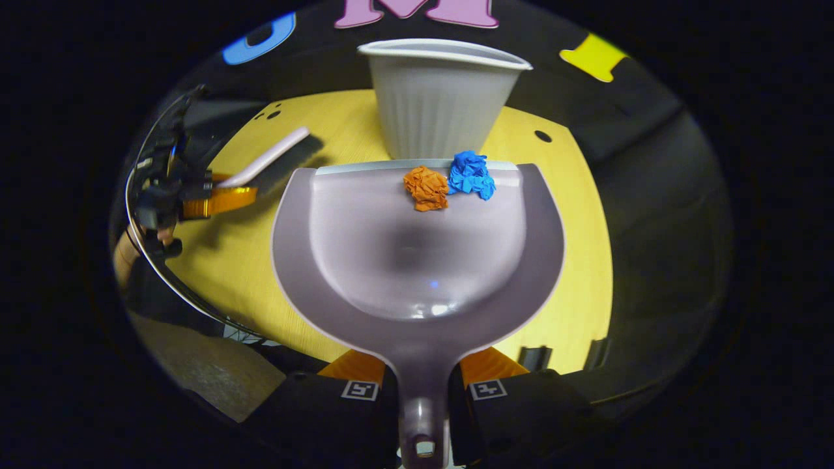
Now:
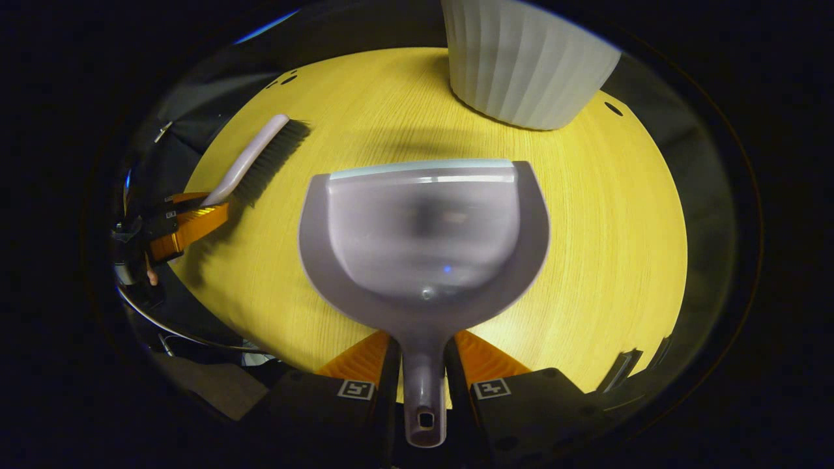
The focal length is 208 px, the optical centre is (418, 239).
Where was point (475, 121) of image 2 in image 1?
hidden
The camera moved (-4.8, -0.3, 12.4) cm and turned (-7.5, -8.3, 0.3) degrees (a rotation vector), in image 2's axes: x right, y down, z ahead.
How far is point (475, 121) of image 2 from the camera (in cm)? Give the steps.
In image 1: hidden, so can't triangulate
Depth ≈ 19.2 cm
